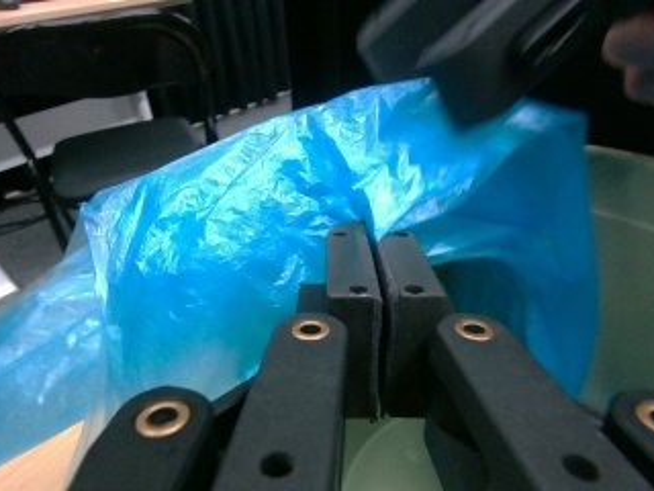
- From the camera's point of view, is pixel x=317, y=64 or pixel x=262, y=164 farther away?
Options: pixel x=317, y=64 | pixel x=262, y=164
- pixel x=317, y=64
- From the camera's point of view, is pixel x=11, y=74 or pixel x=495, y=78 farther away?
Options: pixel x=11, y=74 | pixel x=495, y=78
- pixel x=11, y=74
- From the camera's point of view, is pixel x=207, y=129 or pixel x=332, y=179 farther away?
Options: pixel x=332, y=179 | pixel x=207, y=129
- pixel x=207, y=129
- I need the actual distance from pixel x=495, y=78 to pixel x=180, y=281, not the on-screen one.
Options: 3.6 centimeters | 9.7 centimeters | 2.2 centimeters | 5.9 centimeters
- 9.7 centimeters
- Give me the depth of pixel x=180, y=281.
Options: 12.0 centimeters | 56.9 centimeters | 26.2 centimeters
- 12.0 centimeters
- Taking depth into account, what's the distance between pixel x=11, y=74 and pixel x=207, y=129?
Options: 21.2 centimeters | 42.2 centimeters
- 42.2 centimeters
